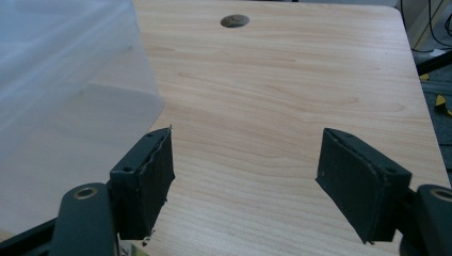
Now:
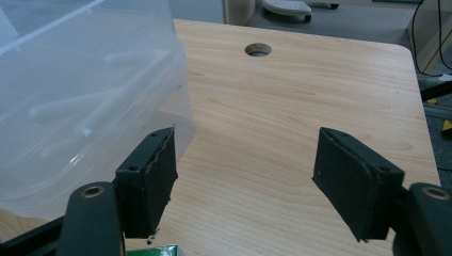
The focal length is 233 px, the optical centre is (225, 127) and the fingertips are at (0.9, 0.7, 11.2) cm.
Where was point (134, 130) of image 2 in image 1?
[61, 95]
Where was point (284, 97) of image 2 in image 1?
[262, 66]
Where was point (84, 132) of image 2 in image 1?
out of view
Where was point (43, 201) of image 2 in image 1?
out of view
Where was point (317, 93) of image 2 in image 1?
[298, 59]
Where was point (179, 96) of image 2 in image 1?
[134, 64]
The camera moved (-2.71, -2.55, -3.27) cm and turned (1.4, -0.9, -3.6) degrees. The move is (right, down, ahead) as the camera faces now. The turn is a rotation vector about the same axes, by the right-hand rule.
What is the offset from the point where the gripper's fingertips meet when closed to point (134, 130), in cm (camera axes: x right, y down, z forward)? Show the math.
Match in image 1: (61, 95)
Lens distortion: small
Without the rotation = (61, 95) rotated by (-1.4, 0.9, 3.6) degrees = (69, 91)
Disparity in x = 69 - 134 = -65 px
Pixels from centre = 69 - 225 = -156 px
Depth = (focal length · move right - pixels from centre · move ahead) / disparity = (233 · (-2.71) - (-156) · (-3.27)) / (-65) = (-631.43 - 510.12) / (-65) = -1141.55 / (-65) = 17.6 cm
Right of the camera = (x - centre x) · depth / focal length = (134 - 225) · 17.6 / 233 = -6.9 cm
Down from the camera = (y - centre y) · depth / focal length = (130 - 127) · 17.6 / 233 = 0.2 cm
From the fingertips = (right, down, depth) - fingertips = (-6.9, 0.2, 17.6) - (0.9, 0.7, 11.2) = (-7.8, -0.5, 6.4) cm
Would closing now pinch that exact spot? no
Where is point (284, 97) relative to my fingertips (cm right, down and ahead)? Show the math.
Match in image 1: (262, 66)
Lens distortion: small
Without the rotation = (262, 66) rotated by (-1.4, 0.9, 3.6) degrees = (269, 74)
Disparity in y = 74 - 97 = -23 px
Pixels from centre = 74 - 127 = -53 px
Depth = (focal length · move down - pixels from centre · move ahead) / disparity = (233 · (-2.55) - (-53) · (-3.27)) / (-23) = (-594.15 - 173.31) / (-23) = -767.46 / (-23) = 33.4 cm
Right of the camera = (x - centre x) · depth / focal length = (284 - 225) · 33.4 / 233 = 8.5 cm
Down from the camera = (y - centre y) · depth / focal length = (97 - 127) · 33.4 / 233 = -4.3 cm
From the fingertips = (right, down, depth) - fingertips = (8.5, -4.3, 33.4) - (0.9, 0.7, 11.2) = (7.6, -5.0, 22.2) cm
Would closing now pinch that exact spot? no
